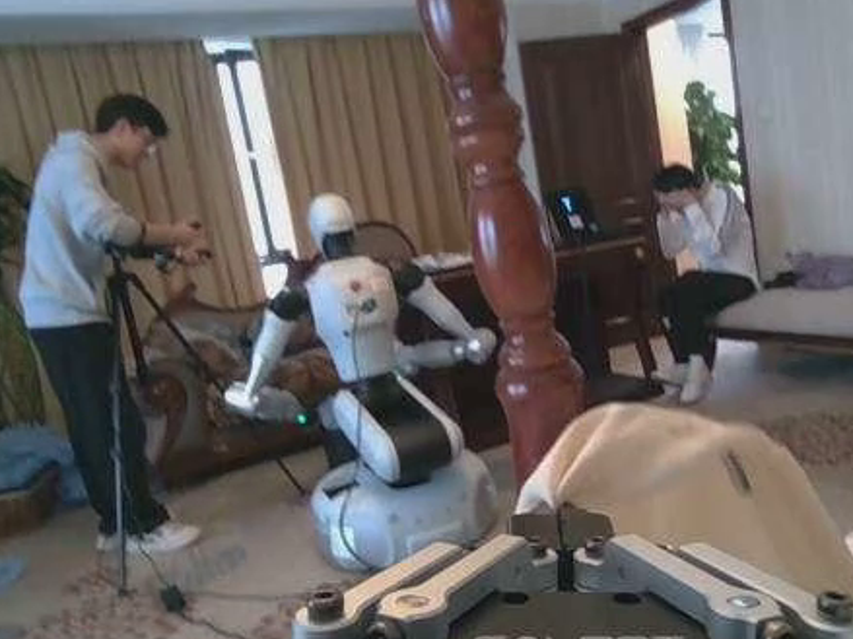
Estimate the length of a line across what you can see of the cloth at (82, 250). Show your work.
Actual size: about 60.1 cm
Edge pixels: (73, 324), (95, 149)
Size in the image = sqrt((95 - 73)^2 + (324 - 149)^2) = 176 px
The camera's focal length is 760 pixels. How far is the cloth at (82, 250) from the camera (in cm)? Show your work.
Depth = focal length * actual size / size in the image = 760 * 60.1 / 176 = 259.5 cm
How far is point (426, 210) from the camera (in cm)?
513.4
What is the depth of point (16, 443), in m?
3.327
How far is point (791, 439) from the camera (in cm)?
285.3
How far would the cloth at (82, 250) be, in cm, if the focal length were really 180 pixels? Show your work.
Depth = focal length * actual size / size in the image = 180 * 60.1 / 176 = 61.5 cm
